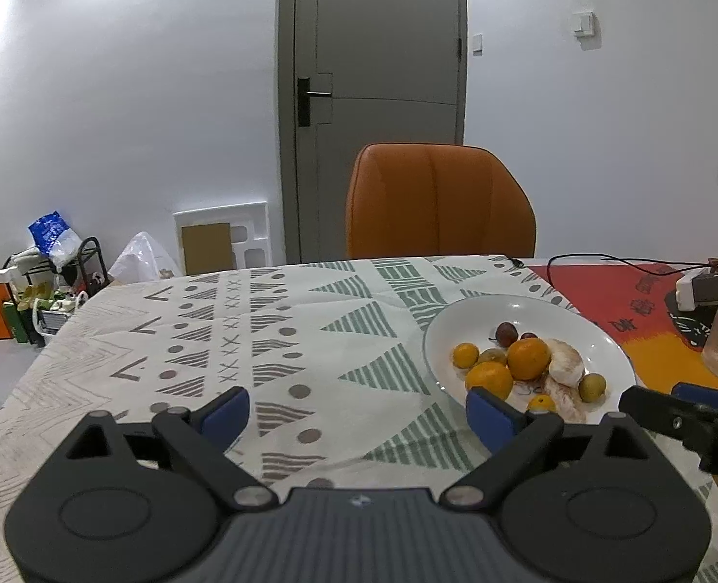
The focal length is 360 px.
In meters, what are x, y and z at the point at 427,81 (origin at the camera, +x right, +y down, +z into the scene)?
(0.312, -0.975, 1.447)

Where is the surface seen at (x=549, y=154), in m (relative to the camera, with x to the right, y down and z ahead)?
(0.638, -0.466, 1.034)

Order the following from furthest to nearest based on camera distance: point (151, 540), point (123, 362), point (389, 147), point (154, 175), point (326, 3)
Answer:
point (154, 175) → point (326, 3) → point (389, 147) → point (123, 362) → point (151, 540)

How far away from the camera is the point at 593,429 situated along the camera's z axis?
0.080m

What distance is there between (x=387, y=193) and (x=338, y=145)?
942 millimetres

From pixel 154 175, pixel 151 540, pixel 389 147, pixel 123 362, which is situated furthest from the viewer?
pixel 154 175

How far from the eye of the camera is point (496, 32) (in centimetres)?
113.2

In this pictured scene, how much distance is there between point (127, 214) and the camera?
4.718 ft

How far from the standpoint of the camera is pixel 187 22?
1108 mm

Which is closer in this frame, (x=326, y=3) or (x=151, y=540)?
(x=151, y=540)

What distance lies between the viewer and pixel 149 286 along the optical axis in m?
0.465

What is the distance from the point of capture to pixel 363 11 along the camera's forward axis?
49.19 inches

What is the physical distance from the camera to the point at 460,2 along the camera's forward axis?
1270mm

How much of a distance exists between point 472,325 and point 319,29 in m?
1.511

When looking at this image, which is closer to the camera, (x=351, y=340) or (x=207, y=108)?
(x=351, y=340)

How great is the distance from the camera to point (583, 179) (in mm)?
894

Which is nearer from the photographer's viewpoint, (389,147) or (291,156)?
(389,147)

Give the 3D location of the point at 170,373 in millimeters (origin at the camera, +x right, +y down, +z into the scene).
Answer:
(-177, 75, 299)

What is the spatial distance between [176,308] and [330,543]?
423 mm

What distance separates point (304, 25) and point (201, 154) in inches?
28.77

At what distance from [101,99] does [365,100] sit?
4.054ft

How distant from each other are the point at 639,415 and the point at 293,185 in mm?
1595

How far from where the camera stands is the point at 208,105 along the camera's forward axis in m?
1.320
